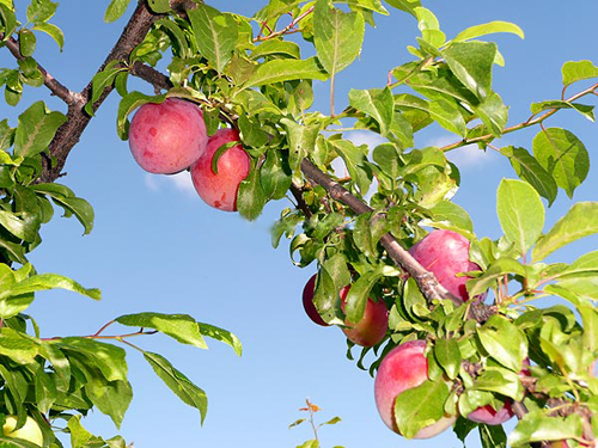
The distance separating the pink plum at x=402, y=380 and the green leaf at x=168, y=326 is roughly 0.16 m.
